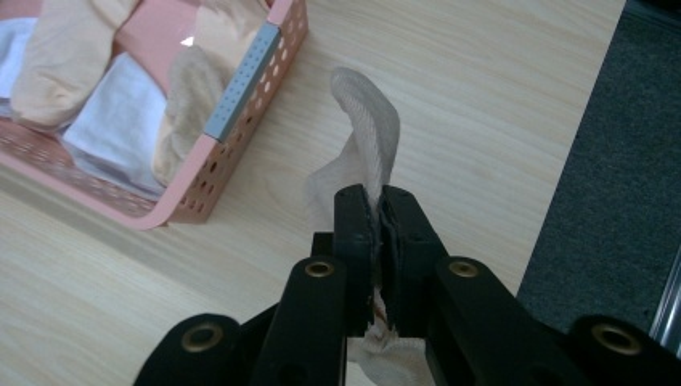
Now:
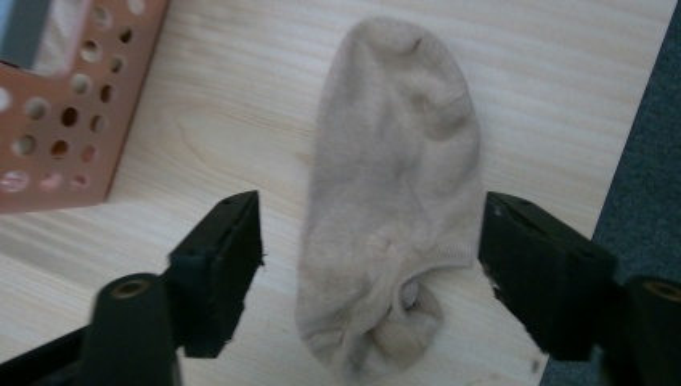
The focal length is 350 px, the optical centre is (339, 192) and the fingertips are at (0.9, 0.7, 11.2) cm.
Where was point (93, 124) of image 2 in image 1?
[219, 172]
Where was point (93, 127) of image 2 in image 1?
[218, 174]
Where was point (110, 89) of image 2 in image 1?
[232, 151]
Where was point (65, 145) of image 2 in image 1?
[205, 184]
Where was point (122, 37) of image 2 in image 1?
[247, 121]
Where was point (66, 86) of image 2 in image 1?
[220, 149]
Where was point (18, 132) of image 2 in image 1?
[196, 174]
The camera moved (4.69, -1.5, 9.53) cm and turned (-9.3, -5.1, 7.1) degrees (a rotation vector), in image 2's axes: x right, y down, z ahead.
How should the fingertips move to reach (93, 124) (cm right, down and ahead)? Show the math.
Same point in image 1: (219, 172)
Lens distortion: small
Without the rotation = (219, 172) rotated by (9.3, 5.1, -7.1) degrees = (246, 129)
Parallax in x = 246 − 93 = 153 px
Pixels from centre = 246 − 339 = -93 px
Depth = (focal length × move right − pixels from centre × move ahead) ÷ parallax = (350 × 4.69 − (-93) × 9.53) ÷ 153 = (1641.5 − (-886.29)) ÷ 153 = 2527.79 ÷ 153 = 16.5 cm
Right of the camera = (x − centre x) × depth ÷ focal length = (93 − 339) × 16.5 ÷ 350 = -11.6 cm
Down from the camera = (y − centre y) × depth ÷ focal length = (124 − 192) × 16.5 ÷ 350 = -3.2 cm
From the fingertips = (right, down, depth) − fingertips = (-11.6, -3.2, 16.5) − (0.9, 0.7, 11.2) = (-12.5, -3.9, 5.3) cm
Would closing now pinch that exact spot? no
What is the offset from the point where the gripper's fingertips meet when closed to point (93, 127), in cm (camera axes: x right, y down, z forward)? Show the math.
Same point in image 1: (218, 174)
Lens distortion: small
Without the rotation = (218, 174) rotated by (9.3, 5.1, -7.1) degrees = (245, 131)
Parallax in x = 245 − 93 = 152 px
Pixels from centre = 245 − 339 = -94 px
Depth = (focal length × move right − pixels from centre × move ahead) ÷ parallax = (350 × 4.69 − (-94) × 9.53) ÷ 152 = (1641.5 − (-895.82)) ÷ 152 = 2537.32 ÷ 152 = 16.7 cm
Right of the camera ≈ -11.9 cm
Down from the camera ≈ -3.1 cm
From the fingertips = (right, down, depth) − fingertips = (-11.9, -3.1, 16.7) − (0.9, 0.7, 11.2) = (-12.8, -3.8, 5.5) cm
Would closing now pinch that exact spot? no
